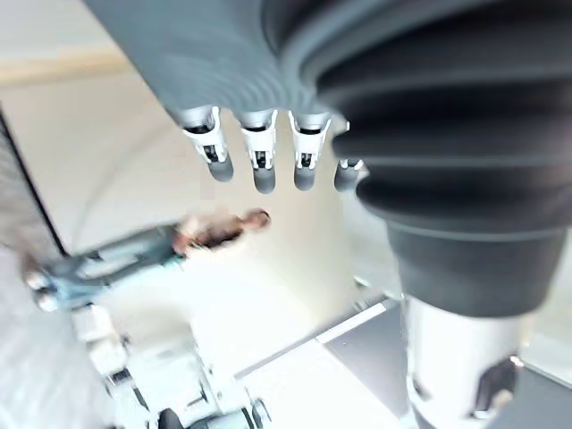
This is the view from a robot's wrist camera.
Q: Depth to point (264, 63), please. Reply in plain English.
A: Estimated at 7.3 centimetres.
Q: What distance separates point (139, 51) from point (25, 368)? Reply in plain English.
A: About 180.1 centimetres apart.
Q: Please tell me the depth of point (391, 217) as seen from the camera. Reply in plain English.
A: Its depth is about 7.2 centimetres.
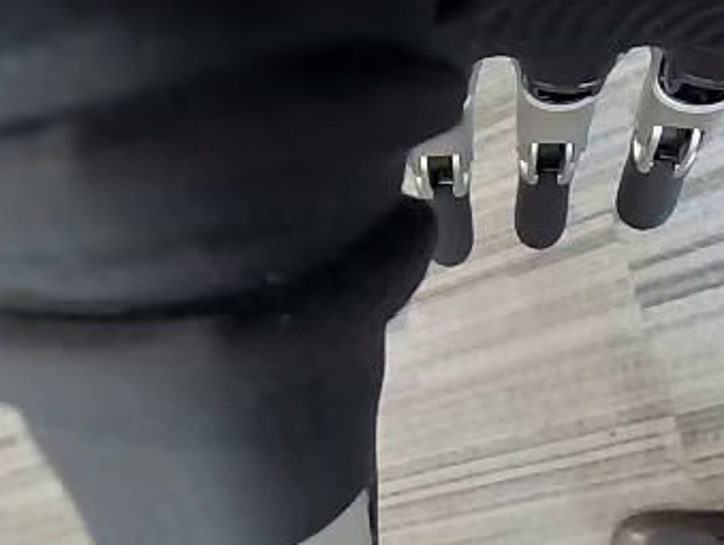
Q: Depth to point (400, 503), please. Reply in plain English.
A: Estimated at 62.2 centimetres.
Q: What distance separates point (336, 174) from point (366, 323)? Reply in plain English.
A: About 1.5 centimetres apart.
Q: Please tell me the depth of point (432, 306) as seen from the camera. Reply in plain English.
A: Its depth is about 63.7 centimetres.
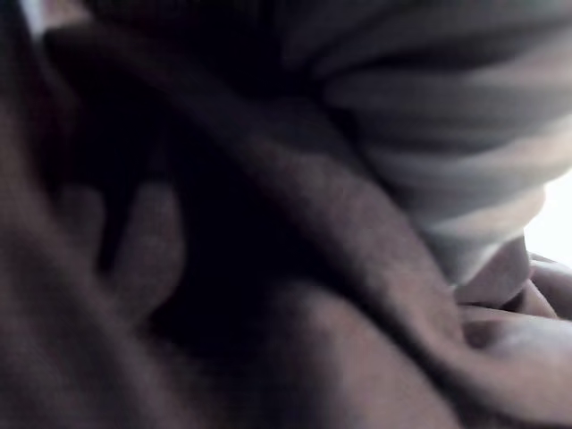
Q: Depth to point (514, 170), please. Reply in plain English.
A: Estimated at 6.7 centimetres.
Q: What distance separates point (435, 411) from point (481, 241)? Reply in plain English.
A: About 4.6 centimetres apart.
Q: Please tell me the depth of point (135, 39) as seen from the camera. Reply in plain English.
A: Its depth is about 6.7 centimetres.
